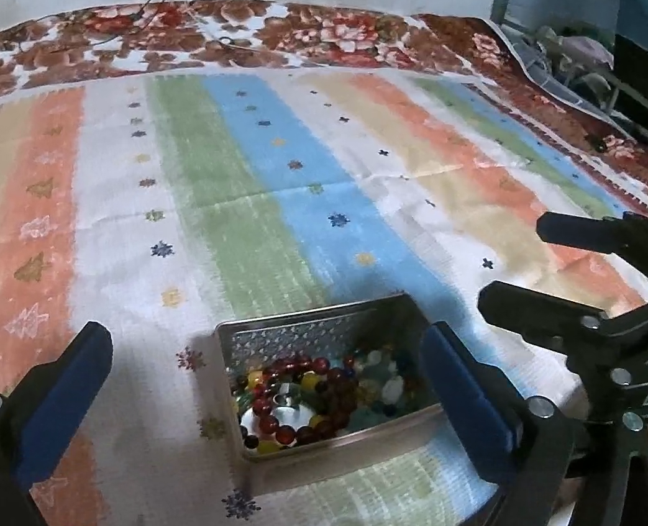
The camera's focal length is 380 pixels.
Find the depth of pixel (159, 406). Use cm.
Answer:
23.4 cm
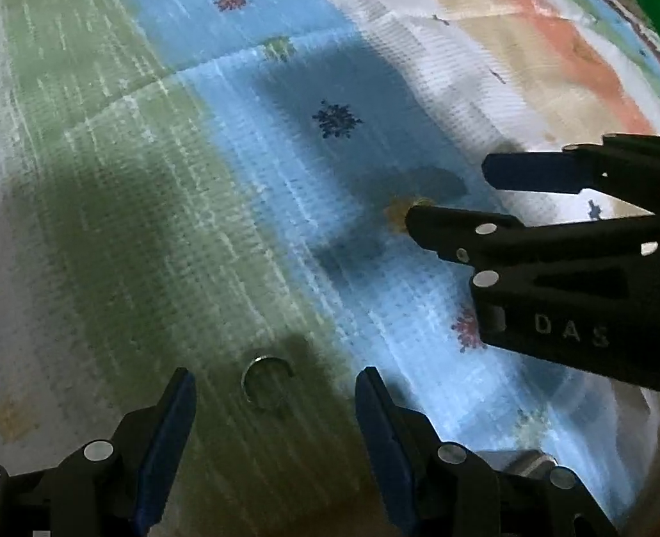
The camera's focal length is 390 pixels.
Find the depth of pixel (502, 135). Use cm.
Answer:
21.4 cm
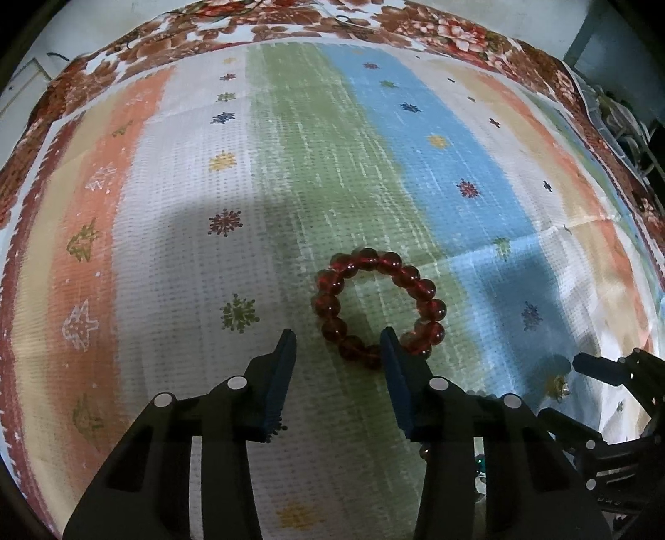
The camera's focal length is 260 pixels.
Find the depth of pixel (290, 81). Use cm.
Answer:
22.3 cm
